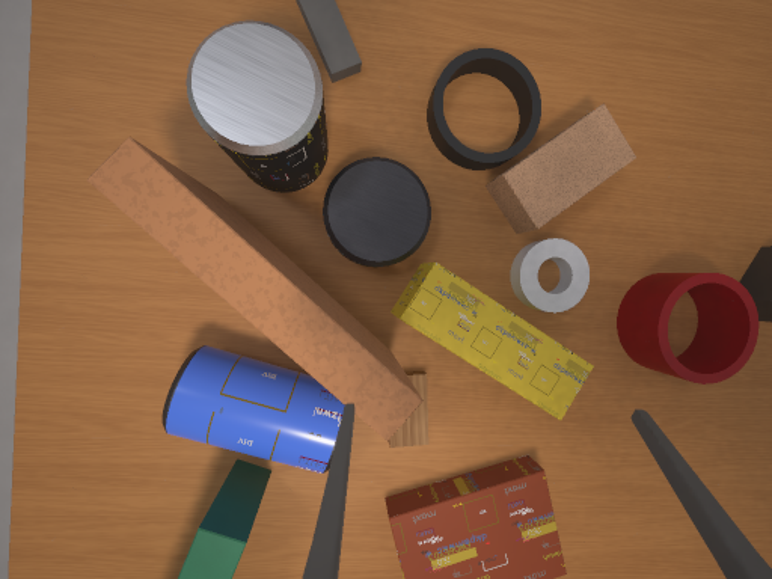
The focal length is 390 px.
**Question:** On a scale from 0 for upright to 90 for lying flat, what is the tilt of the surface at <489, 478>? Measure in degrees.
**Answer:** 1°

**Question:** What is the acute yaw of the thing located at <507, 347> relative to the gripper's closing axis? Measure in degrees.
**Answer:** 32°

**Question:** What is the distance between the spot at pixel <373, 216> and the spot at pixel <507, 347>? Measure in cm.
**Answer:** 14.3 centimetres

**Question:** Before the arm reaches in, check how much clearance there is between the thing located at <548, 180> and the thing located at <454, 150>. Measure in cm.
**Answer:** 0.6 centimetres

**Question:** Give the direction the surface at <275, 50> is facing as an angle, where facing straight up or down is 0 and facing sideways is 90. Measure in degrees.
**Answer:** 0°

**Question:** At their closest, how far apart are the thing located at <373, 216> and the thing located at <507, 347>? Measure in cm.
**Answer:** 1.4 centimetres

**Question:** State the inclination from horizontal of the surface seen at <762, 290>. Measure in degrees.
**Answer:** 90°

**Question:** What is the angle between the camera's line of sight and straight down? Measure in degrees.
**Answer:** 7°

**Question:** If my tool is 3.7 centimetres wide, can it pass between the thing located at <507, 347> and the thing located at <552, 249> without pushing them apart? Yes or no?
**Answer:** no

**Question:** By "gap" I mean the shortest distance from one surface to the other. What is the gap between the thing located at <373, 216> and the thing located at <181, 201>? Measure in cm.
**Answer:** 3.2 centimetres

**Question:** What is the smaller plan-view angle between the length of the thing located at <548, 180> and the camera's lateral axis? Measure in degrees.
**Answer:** 35°

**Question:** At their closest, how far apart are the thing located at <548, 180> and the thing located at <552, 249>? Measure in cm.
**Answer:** 1.4 centimetres

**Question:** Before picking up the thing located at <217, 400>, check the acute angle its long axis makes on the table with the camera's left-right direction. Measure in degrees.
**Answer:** 18°

